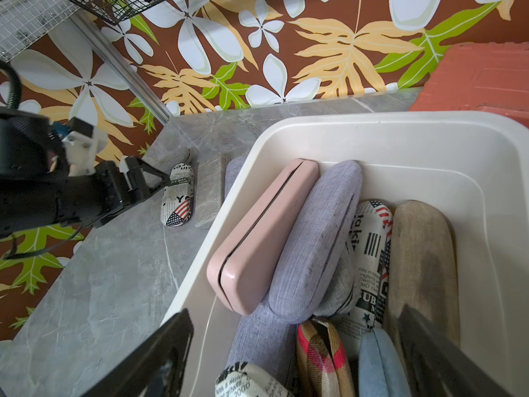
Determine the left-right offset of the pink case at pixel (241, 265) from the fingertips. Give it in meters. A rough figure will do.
About 0.04 meters to the left.
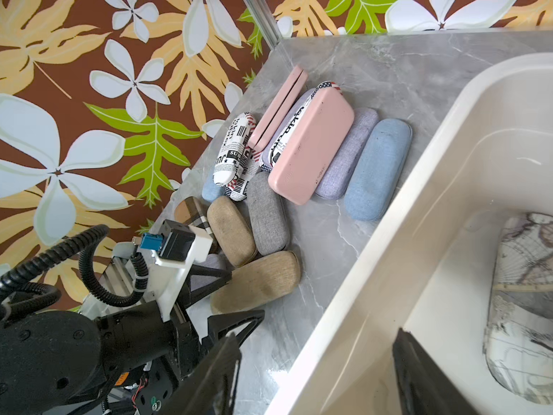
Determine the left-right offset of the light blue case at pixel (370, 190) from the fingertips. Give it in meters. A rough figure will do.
About 0.09 meters to the right.
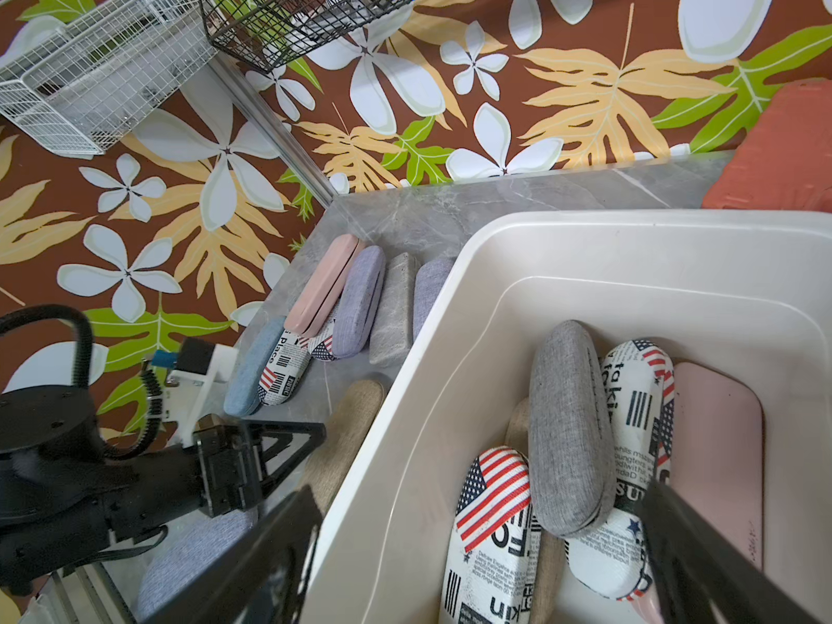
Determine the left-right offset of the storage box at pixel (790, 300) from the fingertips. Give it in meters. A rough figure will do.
About 0.18 meters to the right.
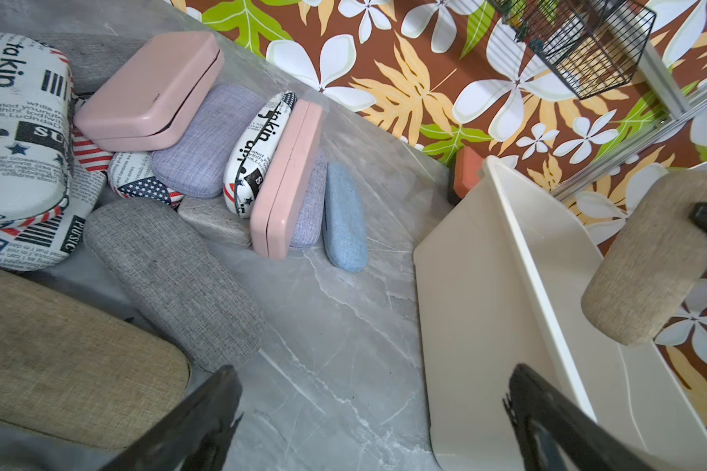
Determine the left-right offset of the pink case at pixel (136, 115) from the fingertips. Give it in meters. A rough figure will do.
About 0.18 meters to the left.
